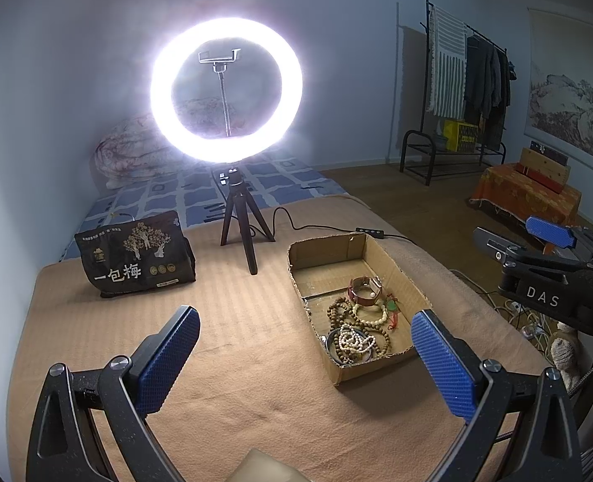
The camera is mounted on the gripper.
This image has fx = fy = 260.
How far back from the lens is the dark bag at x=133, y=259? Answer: about 42.7 cm
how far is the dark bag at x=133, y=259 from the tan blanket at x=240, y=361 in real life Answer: about 28.5 cm
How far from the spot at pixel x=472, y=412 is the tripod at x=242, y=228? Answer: about 48.1 cm
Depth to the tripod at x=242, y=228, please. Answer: about 49.9 cm
